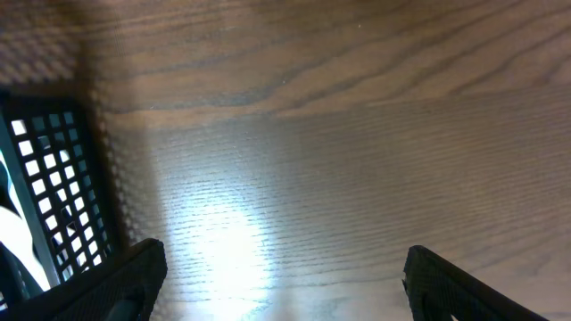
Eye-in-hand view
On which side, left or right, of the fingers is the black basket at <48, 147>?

left

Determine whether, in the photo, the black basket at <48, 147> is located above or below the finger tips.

above

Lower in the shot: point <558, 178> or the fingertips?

the fingertips

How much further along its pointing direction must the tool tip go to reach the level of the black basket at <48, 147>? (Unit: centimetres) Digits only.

9.8

